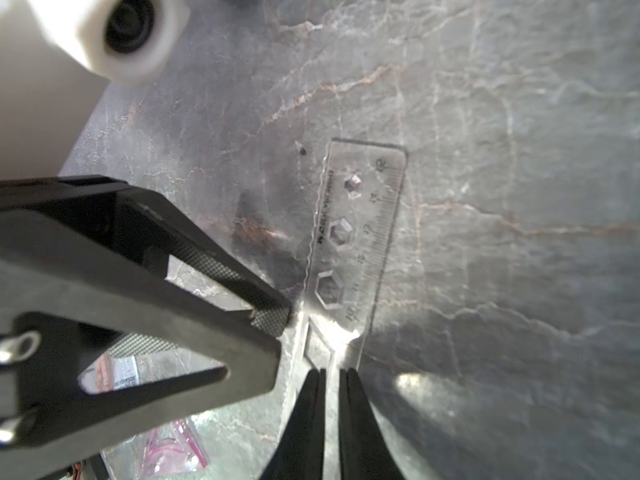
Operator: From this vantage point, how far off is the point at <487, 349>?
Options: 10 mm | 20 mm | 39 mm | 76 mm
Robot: 76 mm
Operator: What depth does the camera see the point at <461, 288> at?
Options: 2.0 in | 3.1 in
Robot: 3.1 in
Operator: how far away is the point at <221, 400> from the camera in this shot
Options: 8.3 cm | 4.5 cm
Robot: 8.3 cm
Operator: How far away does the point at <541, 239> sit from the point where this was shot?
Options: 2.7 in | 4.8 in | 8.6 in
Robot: 2.7 in
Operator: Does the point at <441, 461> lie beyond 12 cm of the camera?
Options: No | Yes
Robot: No
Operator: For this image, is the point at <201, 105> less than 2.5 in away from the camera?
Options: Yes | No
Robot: No
